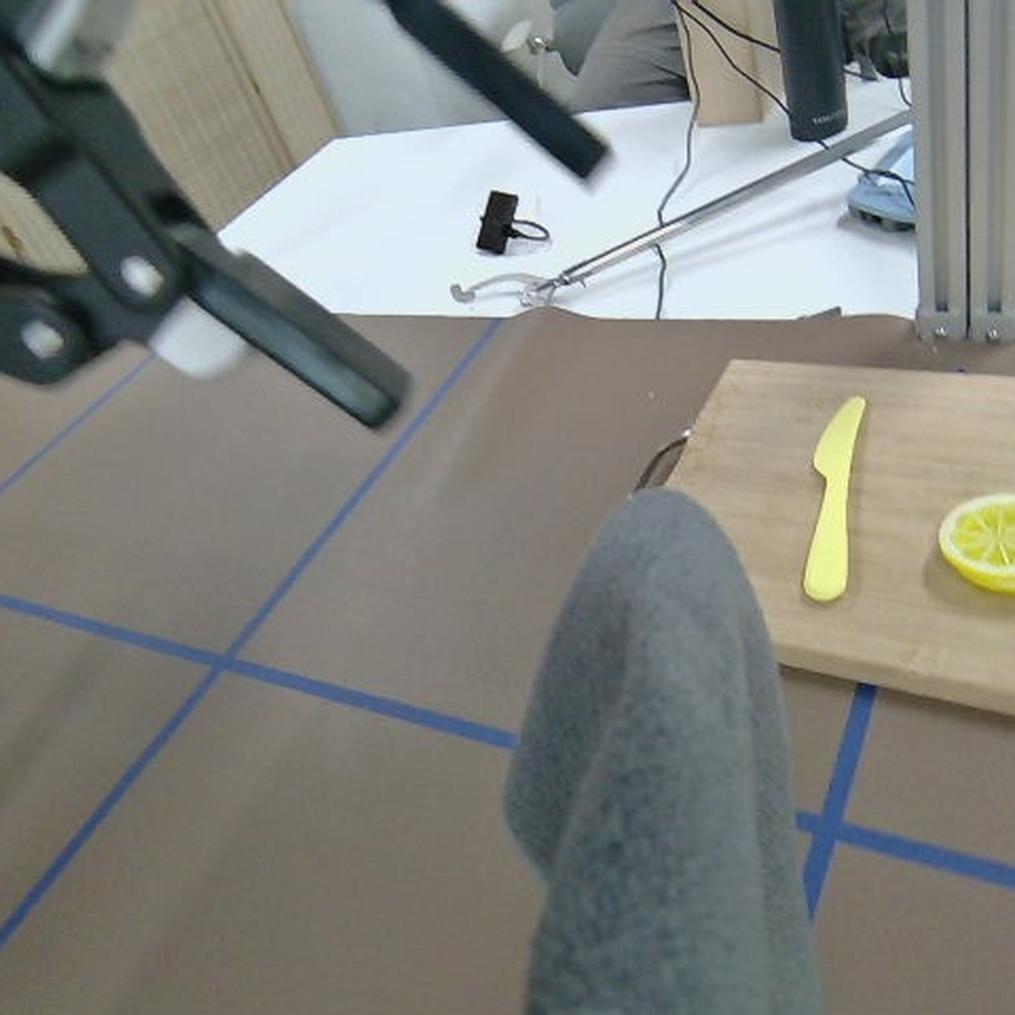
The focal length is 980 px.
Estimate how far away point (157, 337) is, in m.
0.241
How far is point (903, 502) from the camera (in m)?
0.556
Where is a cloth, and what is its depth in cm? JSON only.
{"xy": [715, 910], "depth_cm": 13.4}
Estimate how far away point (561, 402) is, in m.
0.751
